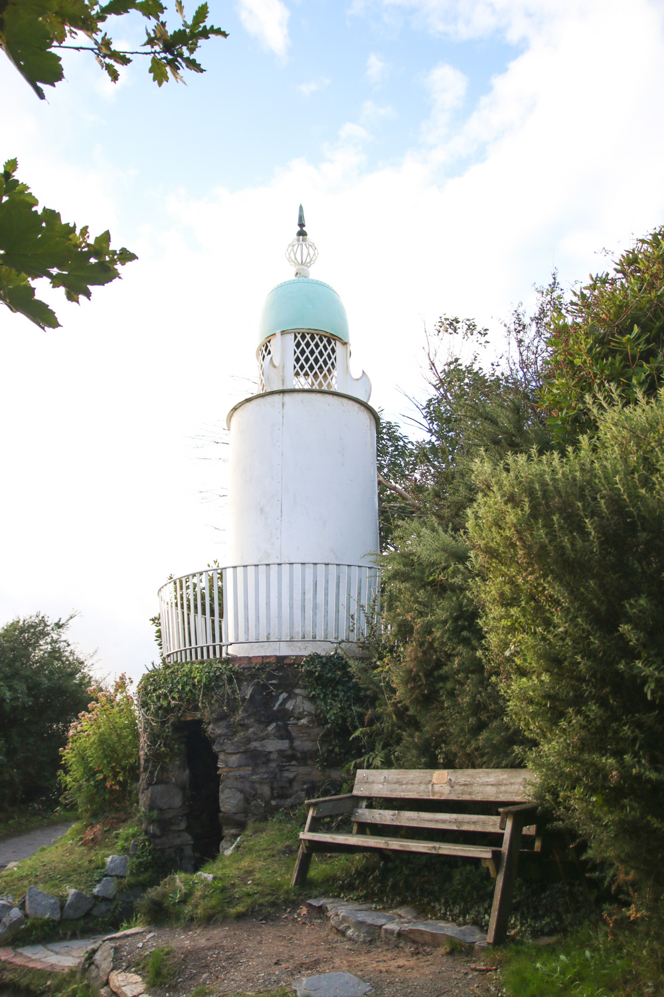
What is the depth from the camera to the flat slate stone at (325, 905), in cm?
486.1
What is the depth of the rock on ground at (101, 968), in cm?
452.3
